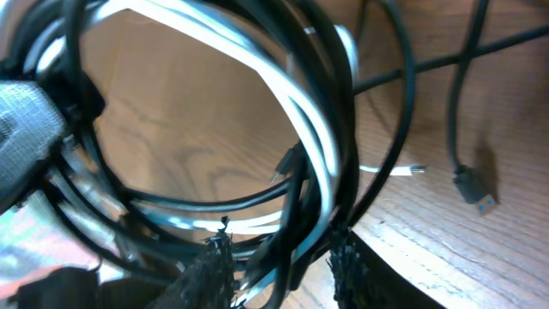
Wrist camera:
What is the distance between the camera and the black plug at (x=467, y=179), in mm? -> ~181 millimetres
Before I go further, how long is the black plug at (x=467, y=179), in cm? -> ~3.1 centimetres
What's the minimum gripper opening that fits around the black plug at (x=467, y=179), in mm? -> ~14 millimetres
